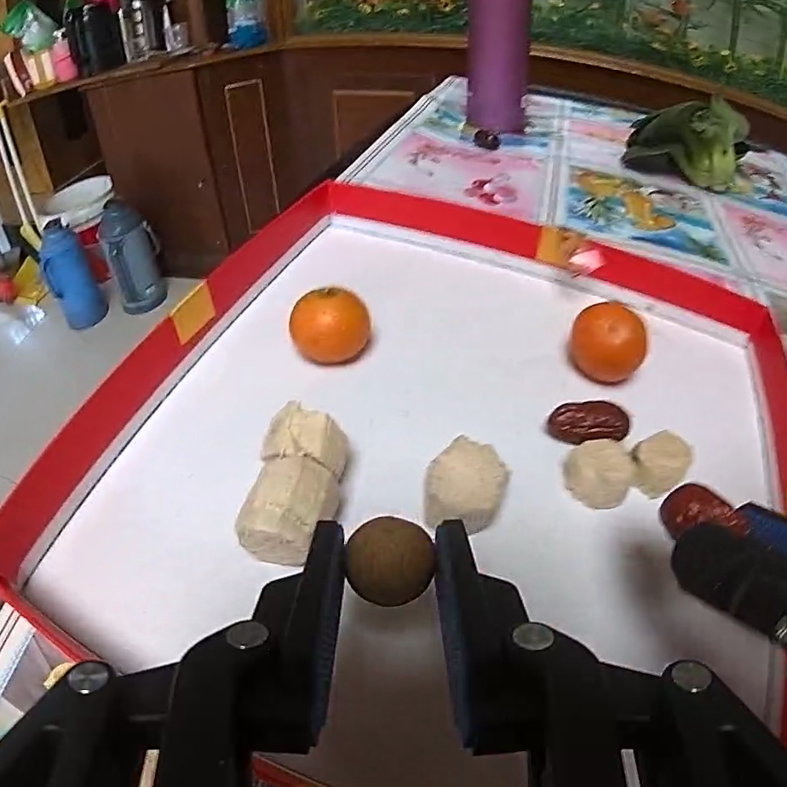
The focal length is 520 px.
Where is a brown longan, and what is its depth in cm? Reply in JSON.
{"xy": [389, 559], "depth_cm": 10.8}
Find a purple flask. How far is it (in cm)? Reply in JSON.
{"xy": [498, 29], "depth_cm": 38.8}
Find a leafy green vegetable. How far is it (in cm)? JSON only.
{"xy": [698, 144], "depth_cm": 35.9}
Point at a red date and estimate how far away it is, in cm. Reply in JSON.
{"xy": [589, 422], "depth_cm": 18.0}
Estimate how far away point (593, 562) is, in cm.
15.6
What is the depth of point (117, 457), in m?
0.181
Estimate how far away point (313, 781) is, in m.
0.111
